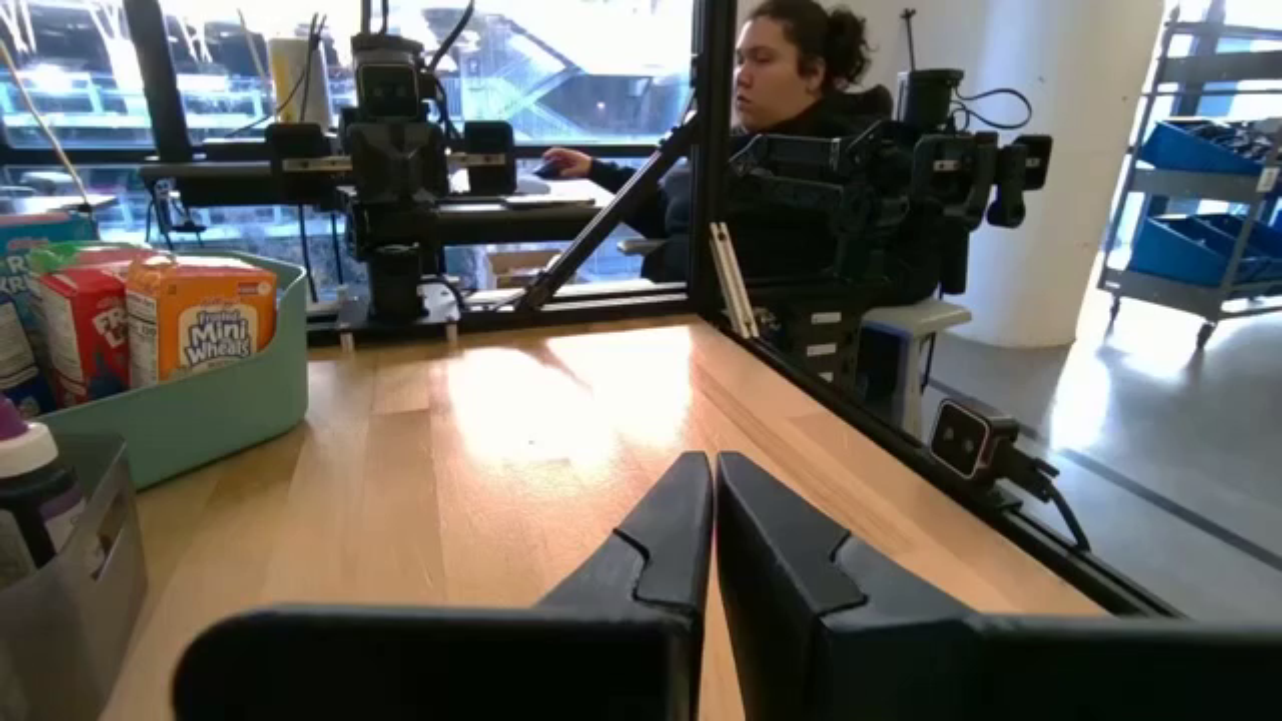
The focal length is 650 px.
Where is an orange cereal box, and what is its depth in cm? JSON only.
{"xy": [197, 299], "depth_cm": 42.1}
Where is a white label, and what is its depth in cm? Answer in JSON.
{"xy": [15, 553], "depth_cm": 28.9}
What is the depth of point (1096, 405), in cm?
269.4
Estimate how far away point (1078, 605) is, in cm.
34.7
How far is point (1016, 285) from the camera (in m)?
3.35
